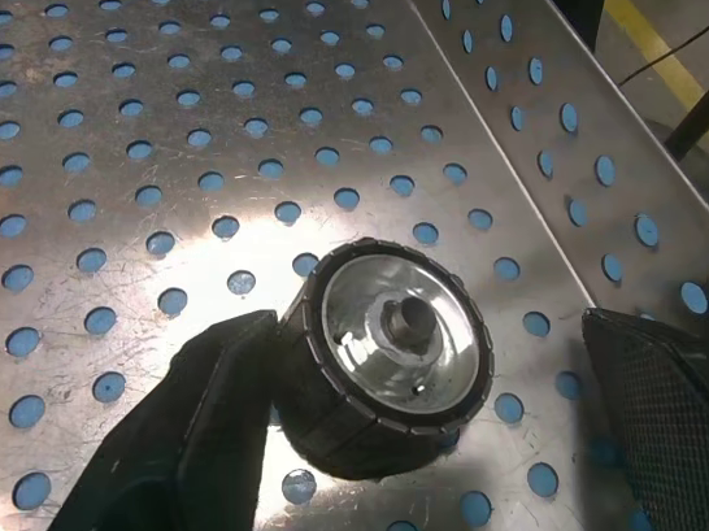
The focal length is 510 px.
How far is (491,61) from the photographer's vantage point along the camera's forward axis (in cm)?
14.7

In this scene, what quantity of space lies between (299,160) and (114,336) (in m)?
0.06

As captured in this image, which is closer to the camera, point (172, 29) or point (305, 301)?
point (305, 301)

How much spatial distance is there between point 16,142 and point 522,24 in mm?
135

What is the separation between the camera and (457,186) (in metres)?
0.13

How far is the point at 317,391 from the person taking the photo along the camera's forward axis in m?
0.08

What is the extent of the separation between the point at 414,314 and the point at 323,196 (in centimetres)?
5.3

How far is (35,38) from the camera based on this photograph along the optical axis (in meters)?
0.15

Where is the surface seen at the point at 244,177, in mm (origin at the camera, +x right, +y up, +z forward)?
(-27, 22, 129)

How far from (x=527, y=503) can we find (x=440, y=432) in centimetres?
2.9

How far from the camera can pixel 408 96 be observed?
15.0 centimetres

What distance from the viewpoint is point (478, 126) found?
0.15 meters

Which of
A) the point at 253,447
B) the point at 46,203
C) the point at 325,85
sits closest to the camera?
the point at 253,447

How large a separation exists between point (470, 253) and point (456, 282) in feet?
0.08

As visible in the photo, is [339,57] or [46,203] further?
[339,57]

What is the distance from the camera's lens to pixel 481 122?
0.486 feet

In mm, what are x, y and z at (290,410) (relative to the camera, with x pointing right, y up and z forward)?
(-12, -26, 91)

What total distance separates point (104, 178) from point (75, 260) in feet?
0.08

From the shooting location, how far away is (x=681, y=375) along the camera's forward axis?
0.07 m

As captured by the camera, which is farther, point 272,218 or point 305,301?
point 272,218

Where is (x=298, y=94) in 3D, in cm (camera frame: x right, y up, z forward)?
(-1.6, 4.8, 14.6)

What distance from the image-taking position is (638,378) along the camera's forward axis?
8.1cm

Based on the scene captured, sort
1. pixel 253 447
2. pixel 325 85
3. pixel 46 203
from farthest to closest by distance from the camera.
pixel 325 85 > pixel 46 203 > pixel 253 447
